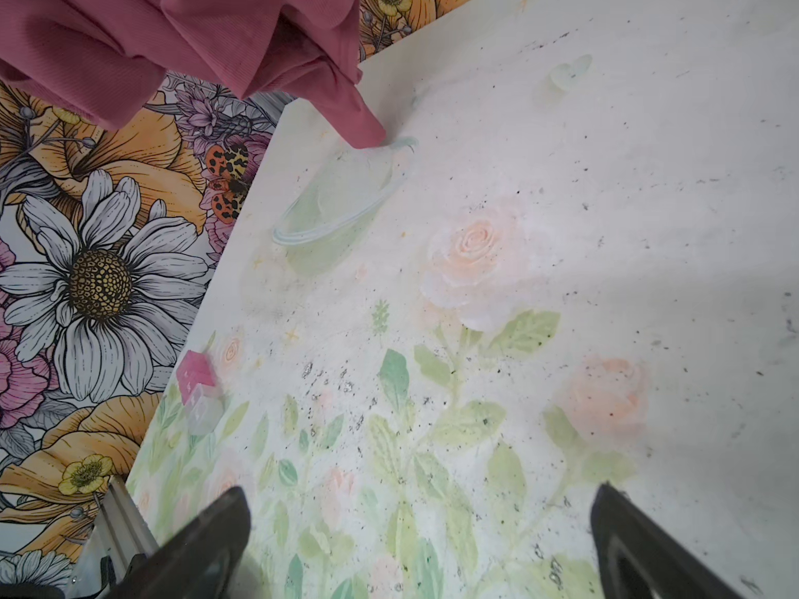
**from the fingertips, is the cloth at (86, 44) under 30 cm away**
no

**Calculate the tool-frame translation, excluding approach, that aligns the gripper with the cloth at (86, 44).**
23.8 cm to the left and 13.4 cm up

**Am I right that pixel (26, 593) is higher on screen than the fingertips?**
no

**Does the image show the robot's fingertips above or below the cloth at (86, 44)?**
below

